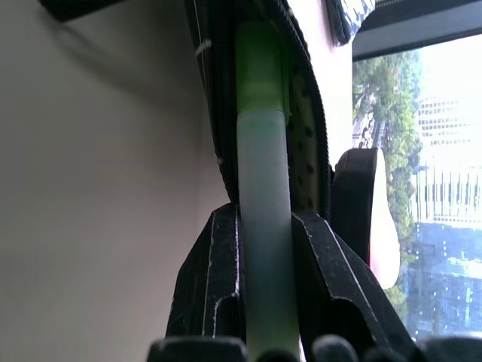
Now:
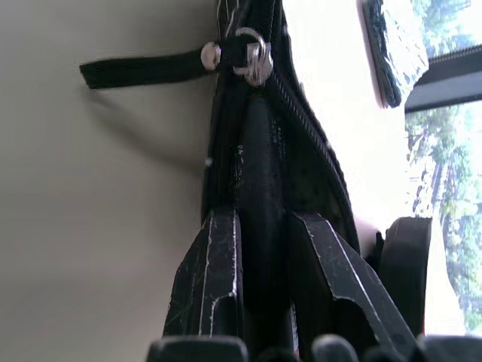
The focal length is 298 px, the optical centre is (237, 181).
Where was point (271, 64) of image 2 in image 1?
out of view
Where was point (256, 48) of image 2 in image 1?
out of view
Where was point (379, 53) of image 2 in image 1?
out of view
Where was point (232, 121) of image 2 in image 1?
moved
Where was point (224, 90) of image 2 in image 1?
moved
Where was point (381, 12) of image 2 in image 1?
out of view
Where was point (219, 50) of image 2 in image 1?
out of view
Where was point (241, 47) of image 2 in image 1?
out of view
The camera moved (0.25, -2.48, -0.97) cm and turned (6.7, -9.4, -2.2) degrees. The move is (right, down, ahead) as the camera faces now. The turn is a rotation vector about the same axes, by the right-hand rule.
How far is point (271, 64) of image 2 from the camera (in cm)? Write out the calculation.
Match in image 1: out of view, so can't triangulate
Estimated depth: about 10.0 cm
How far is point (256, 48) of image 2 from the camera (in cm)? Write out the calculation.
Match in image 1: out of view, so can't triangulate
Estimated depth: about 9.8 cm
